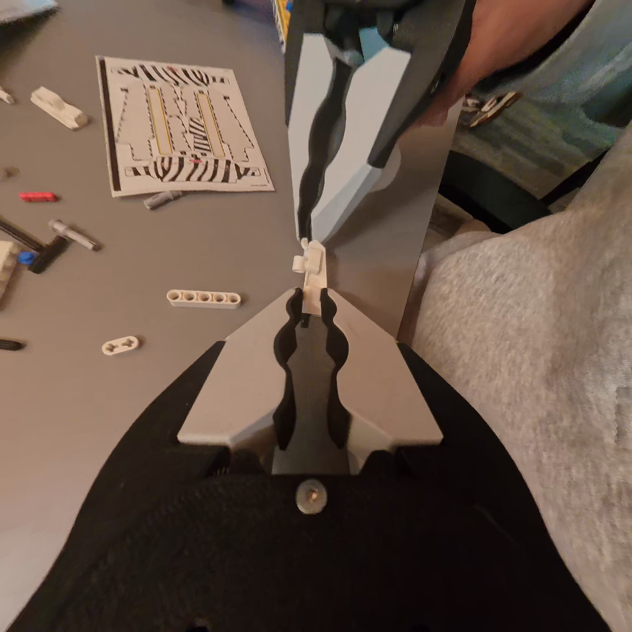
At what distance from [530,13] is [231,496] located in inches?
8.61

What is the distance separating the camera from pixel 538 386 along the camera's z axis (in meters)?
0.130

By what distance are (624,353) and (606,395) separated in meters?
0.019

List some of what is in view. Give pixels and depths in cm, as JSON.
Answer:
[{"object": "grey desk", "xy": [205, 239], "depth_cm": 17.5}, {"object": "white five-hole beam", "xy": [203, 298], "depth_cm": 15.8}, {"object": "long white block", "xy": [59, 107], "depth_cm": 17.8}, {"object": "grey pin", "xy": [163, 199], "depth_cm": 17.5}, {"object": "striped sticker sheet", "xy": [184, 126], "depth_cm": 20.3}, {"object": "grey carpet", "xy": [530, 342], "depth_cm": 14.7}]

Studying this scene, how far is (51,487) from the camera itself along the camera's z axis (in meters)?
0.114

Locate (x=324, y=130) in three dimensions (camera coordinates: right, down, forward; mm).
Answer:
(5, -105, 150)

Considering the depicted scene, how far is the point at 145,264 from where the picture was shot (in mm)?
160

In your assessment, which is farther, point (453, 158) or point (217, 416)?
point (453, 158)

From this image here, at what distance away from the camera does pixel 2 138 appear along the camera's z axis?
16.5 centimetres

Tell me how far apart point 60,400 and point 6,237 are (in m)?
0.098

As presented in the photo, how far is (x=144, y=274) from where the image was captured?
0.157m

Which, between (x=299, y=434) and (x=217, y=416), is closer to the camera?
(x=217, y=416)

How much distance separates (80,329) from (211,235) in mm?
90

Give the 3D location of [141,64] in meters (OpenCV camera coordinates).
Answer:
(-0.144, -0.207, 0.218)

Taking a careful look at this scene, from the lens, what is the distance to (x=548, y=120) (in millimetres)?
1940

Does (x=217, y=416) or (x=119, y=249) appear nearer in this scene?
(x=217, y=416)

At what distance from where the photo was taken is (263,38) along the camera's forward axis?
0.275 meters

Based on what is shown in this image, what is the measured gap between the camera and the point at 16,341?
0.129 m
